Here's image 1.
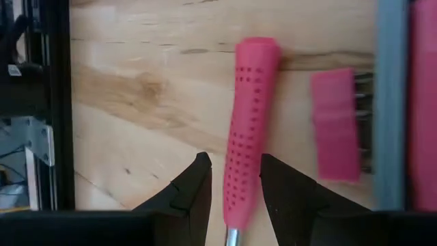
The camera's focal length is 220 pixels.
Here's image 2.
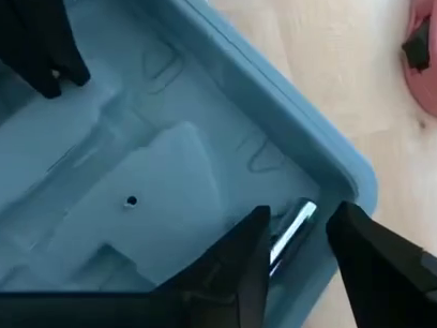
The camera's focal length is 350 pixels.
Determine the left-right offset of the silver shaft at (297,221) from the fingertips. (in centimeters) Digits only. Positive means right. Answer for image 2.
-0.2
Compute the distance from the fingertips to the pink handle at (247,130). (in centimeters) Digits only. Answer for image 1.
1.9
